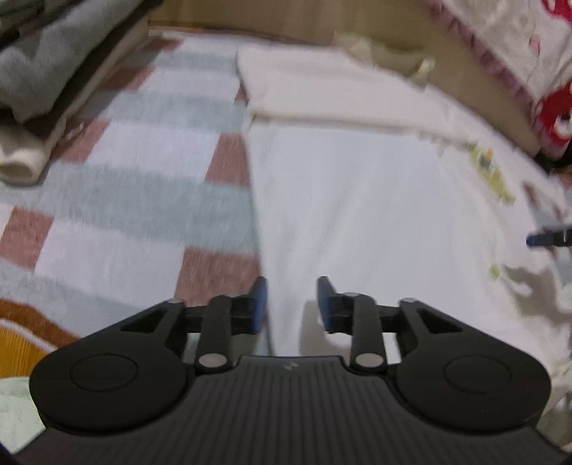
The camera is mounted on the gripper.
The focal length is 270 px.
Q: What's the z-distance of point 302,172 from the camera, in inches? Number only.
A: 10.1
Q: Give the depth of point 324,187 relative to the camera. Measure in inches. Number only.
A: 10.0
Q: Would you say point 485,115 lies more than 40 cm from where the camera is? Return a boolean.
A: True
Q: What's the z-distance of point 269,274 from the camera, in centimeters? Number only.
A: 19.8
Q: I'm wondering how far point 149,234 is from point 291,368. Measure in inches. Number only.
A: 7.0
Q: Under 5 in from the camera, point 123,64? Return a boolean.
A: False
